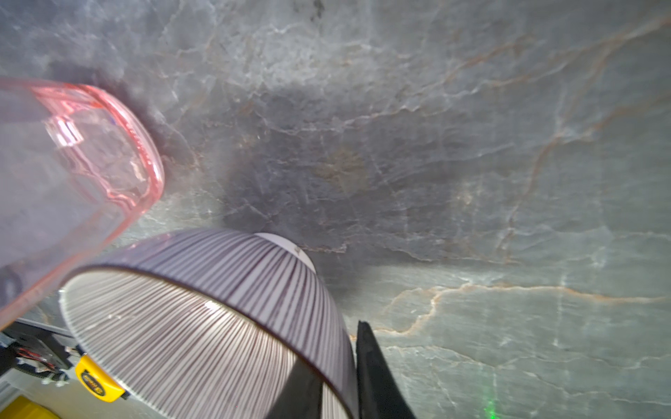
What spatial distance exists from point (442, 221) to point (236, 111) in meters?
0.09

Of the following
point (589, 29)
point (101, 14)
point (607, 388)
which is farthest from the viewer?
point (607, 388)

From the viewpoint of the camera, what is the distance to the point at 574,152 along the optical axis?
0.07 meters

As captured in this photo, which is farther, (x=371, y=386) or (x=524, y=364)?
(x=524, y=364)

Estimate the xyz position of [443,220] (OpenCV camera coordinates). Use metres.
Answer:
(0.042, 0.007, 0.096)

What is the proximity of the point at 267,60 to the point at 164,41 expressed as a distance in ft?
0.14

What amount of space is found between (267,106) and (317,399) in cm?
9.1

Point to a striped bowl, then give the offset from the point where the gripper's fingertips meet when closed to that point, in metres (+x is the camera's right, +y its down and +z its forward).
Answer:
(199, 326), offset (-0.075, 0.013, 0.034)

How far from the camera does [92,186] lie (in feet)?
0.29

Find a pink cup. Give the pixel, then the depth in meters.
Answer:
(72, 163), 0.084 meters

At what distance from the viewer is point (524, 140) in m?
0.08

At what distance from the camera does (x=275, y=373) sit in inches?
5.03

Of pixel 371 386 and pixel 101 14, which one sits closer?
pixel 371 386

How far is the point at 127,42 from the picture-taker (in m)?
0.09

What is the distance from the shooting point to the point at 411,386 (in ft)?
0.51

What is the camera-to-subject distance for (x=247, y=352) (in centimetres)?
13.4

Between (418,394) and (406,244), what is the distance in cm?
11.8

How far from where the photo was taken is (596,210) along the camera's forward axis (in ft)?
0.27

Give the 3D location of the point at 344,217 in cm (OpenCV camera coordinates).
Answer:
(0.2, 0.7, 10.7)
